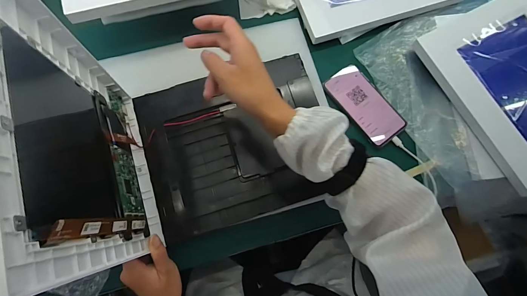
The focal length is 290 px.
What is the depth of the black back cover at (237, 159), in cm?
46.4
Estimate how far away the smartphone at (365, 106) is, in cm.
50.3
